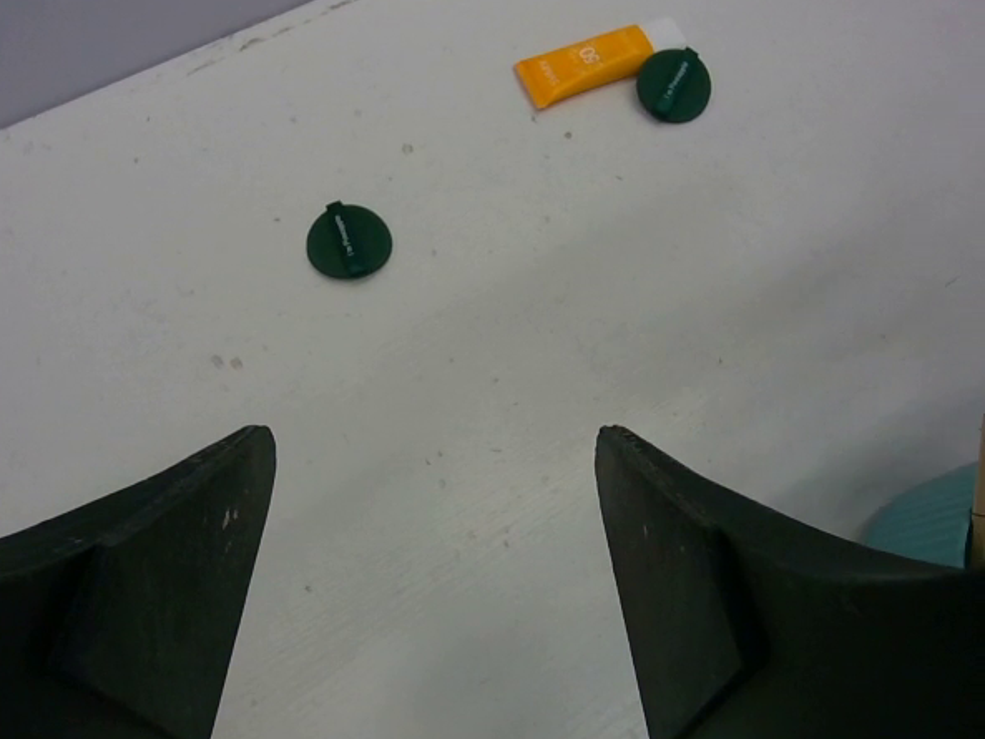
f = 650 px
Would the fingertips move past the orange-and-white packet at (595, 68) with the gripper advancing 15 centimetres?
No.

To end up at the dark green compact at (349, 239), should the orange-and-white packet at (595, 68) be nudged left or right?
left

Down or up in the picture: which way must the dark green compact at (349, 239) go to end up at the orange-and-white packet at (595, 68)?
up

